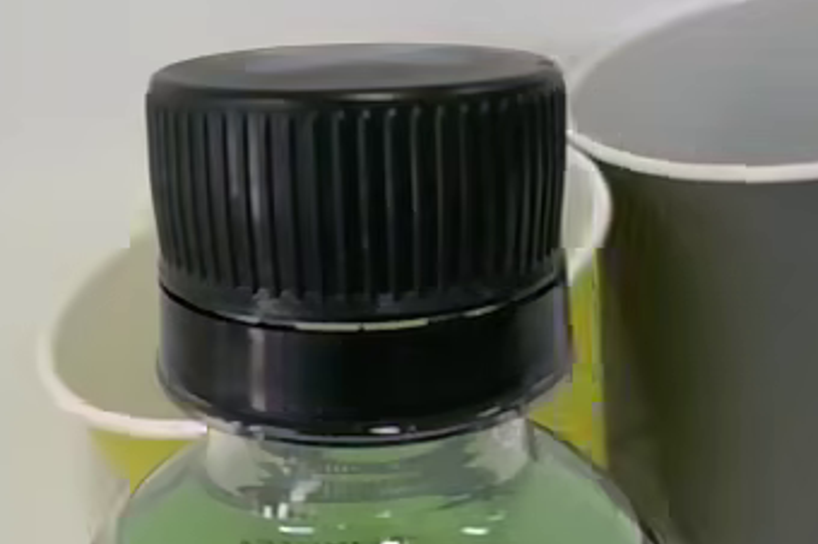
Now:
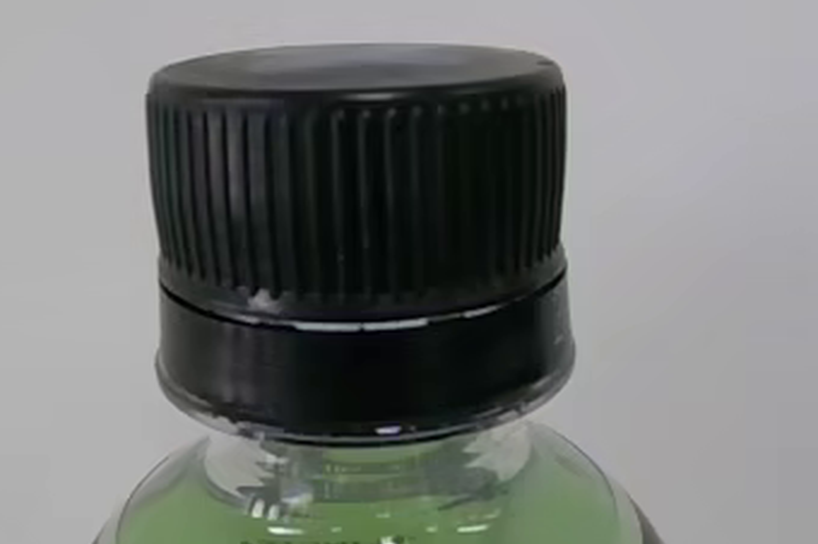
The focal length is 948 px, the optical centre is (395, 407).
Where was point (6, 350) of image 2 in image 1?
out of view
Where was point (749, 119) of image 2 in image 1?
out of view
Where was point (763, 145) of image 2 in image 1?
out of view
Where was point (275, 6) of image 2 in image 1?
out of view
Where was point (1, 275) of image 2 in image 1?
out of view
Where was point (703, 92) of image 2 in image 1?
out of view
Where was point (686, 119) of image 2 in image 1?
out of view
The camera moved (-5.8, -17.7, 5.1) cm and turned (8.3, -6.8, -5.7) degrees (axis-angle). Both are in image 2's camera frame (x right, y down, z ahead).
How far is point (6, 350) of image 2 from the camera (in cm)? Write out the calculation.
Match in image 1: out of view, so can't triangulate
Estimated depth: about 31.2 cm
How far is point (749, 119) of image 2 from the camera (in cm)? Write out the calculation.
Match in image 1: out of view, so can't triangulate
Estimated depth: about 32.1 cm
